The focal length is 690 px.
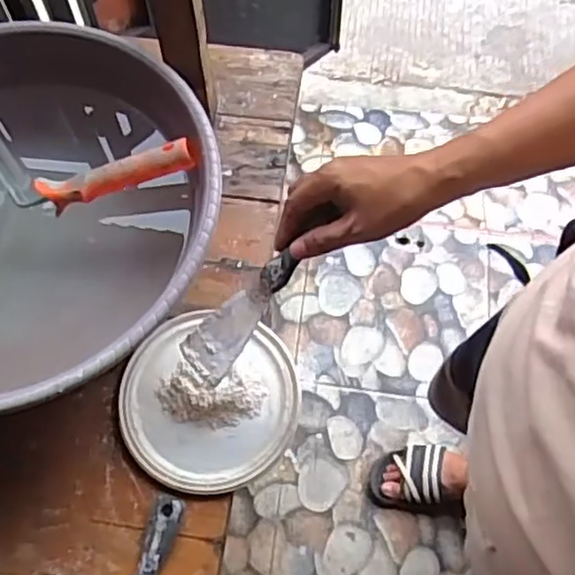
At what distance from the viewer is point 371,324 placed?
1.512m

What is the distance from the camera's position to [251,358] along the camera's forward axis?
71.5 centimetres

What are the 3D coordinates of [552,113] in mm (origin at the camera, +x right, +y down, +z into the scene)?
(190, -126, 492)

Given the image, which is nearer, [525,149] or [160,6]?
[525,149]

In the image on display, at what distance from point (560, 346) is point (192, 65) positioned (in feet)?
1.748

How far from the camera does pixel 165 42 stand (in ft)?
2.411

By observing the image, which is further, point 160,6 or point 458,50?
point 458,50

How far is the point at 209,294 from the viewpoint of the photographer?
0.759 meters

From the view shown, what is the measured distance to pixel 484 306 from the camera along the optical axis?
1544 mm

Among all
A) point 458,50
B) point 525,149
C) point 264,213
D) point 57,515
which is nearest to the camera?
point 525,149

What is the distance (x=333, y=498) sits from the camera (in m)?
1.374

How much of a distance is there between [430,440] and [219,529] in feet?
2.688

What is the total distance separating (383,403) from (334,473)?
17.2cm

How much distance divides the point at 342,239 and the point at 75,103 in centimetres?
43.2

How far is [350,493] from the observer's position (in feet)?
4.523

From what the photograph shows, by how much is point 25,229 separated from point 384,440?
2.974ft

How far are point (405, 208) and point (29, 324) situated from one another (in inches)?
16.27

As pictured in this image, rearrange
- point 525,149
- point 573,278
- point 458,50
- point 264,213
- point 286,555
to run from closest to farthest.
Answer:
point 573,278 → point 525,149 → point 264,213 → point 286,555 → point 458,50

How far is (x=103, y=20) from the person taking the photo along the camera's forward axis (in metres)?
1.236

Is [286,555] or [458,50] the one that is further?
[458,50]

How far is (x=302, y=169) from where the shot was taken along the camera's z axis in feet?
5.546

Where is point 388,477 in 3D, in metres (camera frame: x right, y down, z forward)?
(0.190, 0.355, 1.354)

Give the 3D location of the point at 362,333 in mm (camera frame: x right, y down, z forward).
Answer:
(158, 96, 1498)
